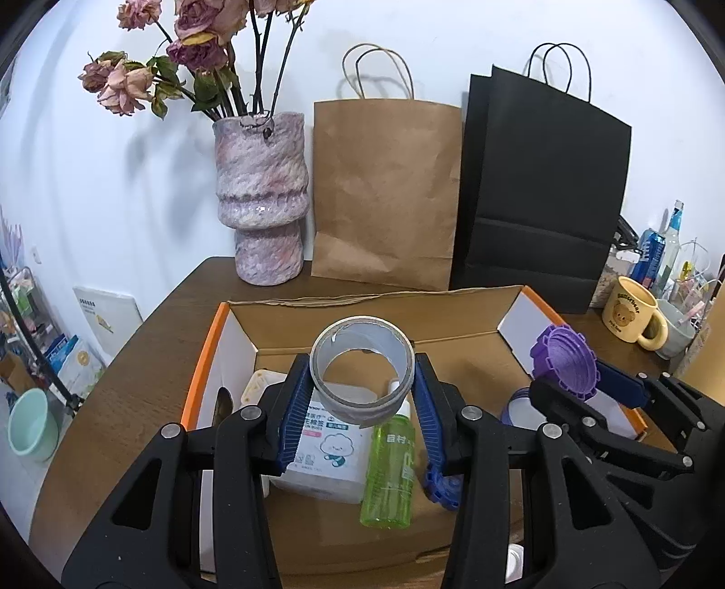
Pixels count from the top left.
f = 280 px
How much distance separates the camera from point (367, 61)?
30 centimeters

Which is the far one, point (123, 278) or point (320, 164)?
Point (123, 278)

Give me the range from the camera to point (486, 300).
29 centimeters

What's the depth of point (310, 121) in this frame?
35 centimeters

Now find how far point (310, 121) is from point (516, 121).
28 centimeters

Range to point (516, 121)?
25 centimeters

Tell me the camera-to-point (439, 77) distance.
31 centimeters

